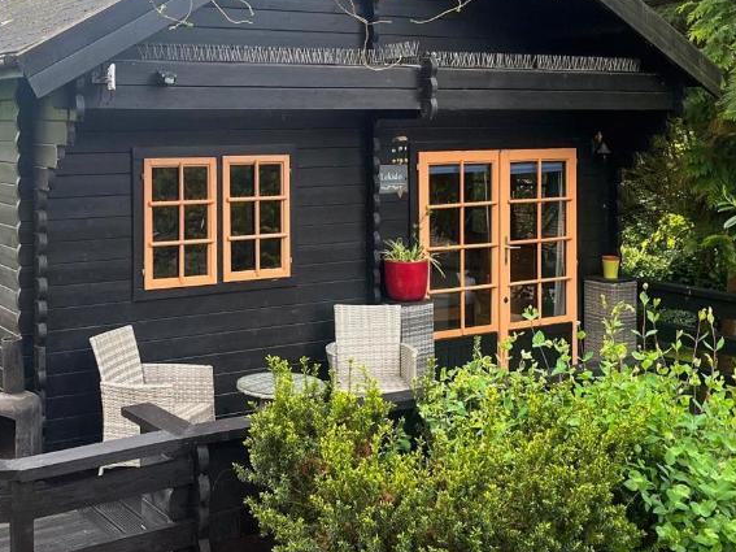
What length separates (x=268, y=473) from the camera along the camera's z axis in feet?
13.7

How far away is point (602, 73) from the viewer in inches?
317

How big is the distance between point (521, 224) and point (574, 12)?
1.71 metres

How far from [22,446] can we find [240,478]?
6.53ft

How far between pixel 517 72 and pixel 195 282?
269 cm

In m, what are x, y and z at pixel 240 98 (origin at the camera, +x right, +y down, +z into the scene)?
(-0.77, -1.07, 6.35)

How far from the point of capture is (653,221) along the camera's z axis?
1272 centimetres

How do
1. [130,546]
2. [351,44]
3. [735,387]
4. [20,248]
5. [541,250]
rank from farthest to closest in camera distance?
[541,250], [351,44], [20,248], [735,387], [130,546]

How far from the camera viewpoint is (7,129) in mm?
6618

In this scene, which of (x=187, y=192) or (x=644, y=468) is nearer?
(x=644, y=468)

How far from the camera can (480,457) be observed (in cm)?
400

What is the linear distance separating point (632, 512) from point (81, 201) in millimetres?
3877

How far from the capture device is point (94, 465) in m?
3.95

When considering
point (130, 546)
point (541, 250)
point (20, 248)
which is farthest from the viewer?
point (541, 250)

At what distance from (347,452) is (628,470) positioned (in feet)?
3.95

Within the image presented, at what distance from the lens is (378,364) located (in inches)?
301

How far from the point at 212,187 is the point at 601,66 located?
3125 mm

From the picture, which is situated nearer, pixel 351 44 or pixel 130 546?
pixel 130 546

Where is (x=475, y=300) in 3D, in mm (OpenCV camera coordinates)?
(865, 204, 8687)

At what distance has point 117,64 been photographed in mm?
5841

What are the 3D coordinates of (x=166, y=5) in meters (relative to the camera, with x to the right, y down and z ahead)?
(-1.13, -1.51, 5.85)

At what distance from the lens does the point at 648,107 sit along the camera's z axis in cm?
835
